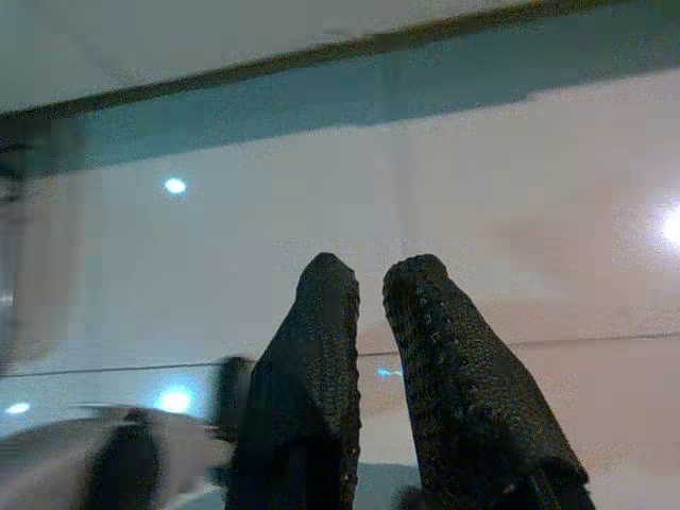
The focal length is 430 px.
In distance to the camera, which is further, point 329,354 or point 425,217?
point 425,217

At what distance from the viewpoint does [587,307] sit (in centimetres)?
55.8

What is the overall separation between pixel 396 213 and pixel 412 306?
0.571 metres

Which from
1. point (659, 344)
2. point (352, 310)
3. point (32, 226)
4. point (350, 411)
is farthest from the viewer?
point (32, 226)

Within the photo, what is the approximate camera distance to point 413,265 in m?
0.092

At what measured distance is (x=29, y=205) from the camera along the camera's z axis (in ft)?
2.906

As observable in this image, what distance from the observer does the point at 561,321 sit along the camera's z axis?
0.562 metres

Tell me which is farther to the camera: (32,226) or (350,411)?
(32,226)

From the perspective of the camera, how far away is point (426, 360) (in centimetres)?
7.1

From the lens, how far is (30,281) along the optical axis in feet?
2.827

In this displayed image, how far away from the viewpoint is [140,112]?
851mm

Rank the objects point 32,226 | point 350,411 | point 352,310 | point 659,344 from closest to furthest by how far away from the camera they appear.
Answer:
point 350,411, point 352,310, point 659,344, point 32,226

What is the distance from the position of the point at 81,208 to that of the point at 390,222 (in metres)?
0.631

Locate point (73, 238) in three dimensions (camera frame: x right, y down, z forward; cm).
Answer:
(-52.9, -1.6, 85.1)

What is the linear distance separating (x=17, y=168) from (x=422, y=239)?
85.1cm

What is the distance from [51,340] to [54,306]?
0.065 meters

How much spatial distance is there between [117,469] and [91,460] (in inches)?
0.80

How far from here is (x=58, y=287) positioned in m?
0.836

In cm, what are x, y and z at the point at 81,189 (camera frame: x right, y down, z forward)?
(-52.0, -11.5, 86.1)

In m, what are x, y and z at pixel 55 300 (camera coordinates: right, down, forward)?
(-0.552, 0.104, 0.830)

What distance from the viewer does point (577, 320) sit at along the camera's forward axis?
21.96 inches

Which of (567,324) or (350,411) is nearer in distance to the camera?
(350,411)

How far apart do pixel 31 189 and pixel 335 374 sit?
105.9 centimetres
